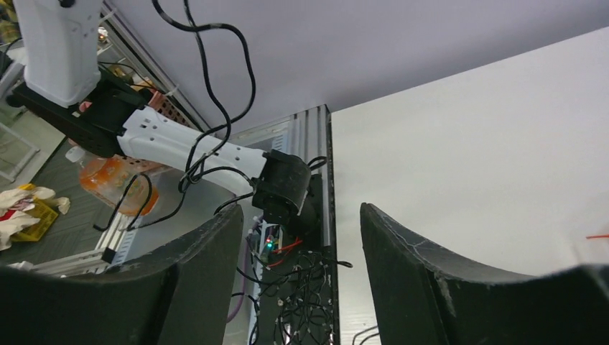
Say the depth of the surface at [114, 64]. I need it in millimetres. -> 607 millimetres
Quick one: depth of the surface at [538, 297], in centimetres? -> 4.1 centimetres
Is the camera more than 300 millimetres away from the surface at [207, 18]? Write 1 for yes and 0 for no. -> 1
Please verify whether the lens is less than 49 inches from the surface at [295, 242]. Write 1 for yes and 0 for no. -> 1
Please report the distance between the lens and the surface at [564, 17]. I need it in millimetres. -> 561 millimetres
